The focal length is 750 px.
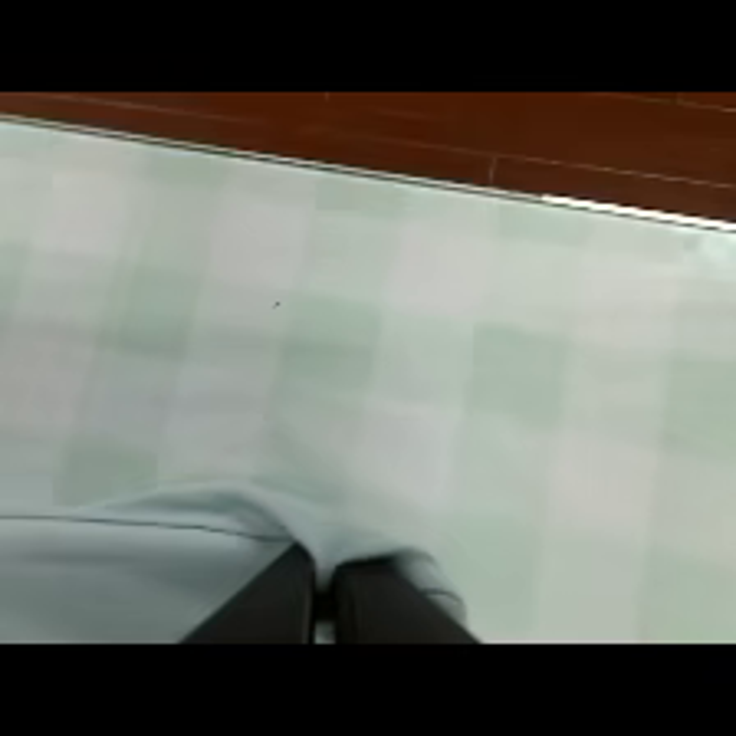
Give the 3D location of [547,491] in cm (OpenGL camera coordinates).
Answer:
(9.0, -3.2, -29.7)

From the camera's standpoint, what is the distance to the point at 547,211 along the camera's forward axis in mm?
327

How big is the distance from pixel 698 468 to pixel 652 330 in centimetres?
5.8

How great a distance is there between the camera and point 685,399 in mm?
304

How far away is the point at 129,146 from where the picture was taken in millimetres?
347

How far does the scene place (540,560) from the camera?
29.1cm

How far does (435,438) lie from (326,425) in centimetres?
4.4

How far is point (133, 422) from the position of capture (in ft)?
1.03

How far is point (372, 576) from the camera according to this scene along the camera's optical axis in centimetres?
16.3

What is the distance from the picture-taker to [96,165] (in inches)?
13.58

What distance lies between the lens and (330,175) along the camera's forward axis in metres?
0.34

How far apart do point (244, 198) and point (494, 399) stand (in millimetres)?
141

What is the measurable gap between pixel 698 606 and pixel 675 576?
1.3 centimetres

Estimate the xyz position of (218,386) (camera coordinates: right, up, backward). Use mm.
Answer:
(-42, 10, -315)

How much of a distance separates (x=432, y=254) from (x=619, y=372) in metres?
0.09

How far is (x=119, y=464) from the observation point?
30.9cm

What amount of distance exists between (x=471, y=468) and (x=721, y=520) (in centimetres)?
9.6

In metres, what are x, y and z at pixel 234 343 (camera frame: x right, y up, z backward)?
(-0.036, 0.028, -0.319)
